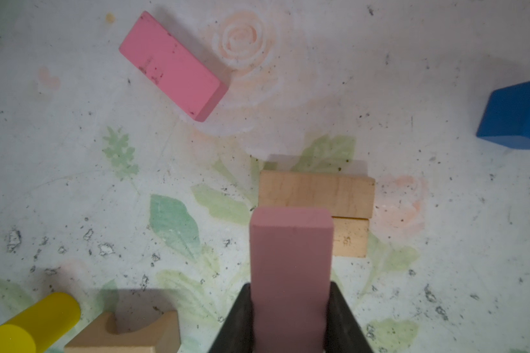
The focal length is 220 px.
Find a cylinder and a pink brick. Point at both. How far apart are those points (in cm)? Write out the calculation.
Cylinder: at (54, 309), depth: about 15.4 cm
Pink brick: at (155, 51), depth: about 13.2 cm
Gap across the image: about 18.2 cm
Depth gap = 15.4 - 13.2 = 2.2 cm
Total distance = sqrt(gap across the image^2 + depth gap^2) = sqrt(18.2^2 + 2.2^2) = 18.3 cm
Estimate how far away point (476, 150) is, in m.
0.149
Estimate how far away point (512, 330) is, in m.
0.164
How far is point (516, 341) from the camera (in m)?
0.165
